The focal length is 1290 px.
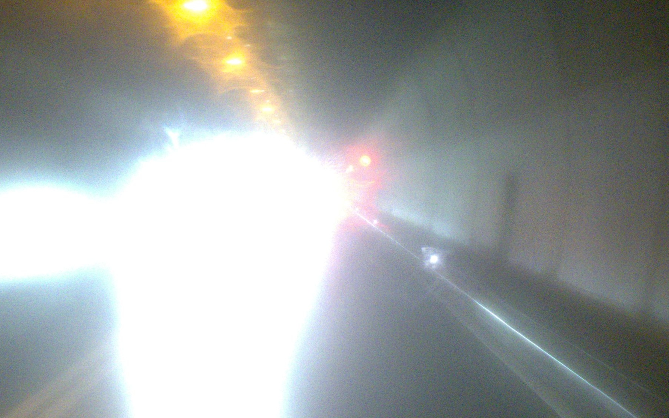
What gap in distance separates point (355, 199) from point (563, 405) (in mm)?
23928

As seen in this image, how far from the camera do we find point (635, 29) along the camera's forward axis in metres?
13.4

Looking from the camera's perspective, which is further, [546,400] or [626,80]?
[626,80]

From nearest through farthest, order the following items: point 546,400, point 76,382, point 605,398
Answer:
1. point 605,398
2. point 546,400
3. point 76,382

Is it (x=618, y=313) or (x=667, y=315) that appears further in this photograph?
(x=618, y=313)

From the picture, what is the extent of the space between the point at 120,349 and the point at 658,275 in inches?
203

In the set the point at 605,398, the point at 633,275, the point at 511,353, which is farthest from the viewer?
the point at 633,275

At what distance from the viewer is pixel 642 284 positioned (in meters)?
12.8

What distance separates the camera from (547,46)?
59.9ft

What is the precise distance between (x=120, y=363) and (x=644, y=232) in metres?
5.85

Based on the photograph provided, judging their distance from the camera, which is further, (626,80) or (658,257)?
(626,80)

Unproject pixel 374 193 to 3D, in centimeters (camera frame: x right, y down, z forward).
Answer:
(101, -38, 3266)

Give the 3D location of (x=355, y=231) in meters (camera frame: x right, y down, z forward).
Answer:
(0.54, 0.58, 32.68)

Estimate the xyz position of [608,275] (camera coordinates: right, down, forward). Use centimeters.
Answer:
(313, 76, 1469)

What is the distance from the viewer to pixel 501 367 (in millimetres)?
11239

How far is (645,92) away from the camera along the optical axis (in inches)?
552

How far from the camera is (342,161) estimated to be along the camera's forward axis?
32935 mm

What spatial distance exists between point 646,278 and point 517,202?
10.5 meters

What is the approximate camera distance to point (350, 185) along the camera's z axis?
107ft

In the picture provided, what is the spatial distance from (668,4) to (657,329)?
3.10 meters

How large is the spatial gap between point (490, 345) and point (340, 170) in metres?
20.3

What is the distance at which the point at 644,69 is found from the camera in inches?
531

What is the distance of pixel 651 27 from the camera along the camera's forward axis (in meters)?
12.8
